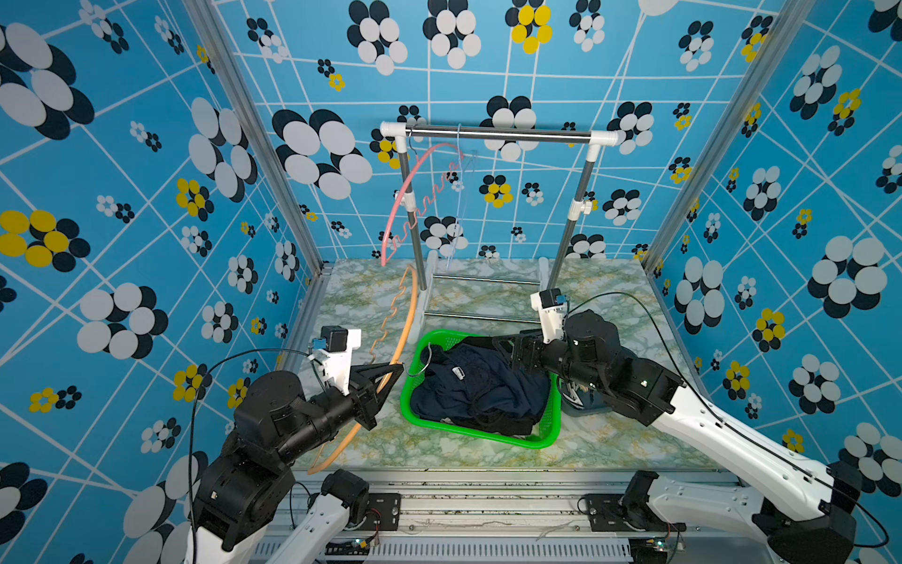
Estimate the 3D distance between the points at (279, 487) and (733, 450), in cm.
54.3
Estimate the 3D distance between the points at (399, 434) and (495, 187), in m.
0.74
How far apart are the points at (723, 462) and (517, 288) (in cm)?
77.5
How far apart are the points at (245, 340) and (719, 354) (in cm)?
124.8
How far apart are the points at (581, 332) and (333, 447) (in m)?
0.68
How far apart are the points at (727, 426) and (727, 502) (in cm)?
17.4
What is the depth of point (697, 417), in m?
0.45
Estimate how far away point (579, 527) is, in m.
0.74
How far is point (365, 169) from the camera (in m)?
0.99
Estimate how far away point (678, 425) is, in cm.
44.9
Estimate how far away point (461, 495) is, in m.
0.78
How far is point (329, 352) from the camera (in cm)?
45.9
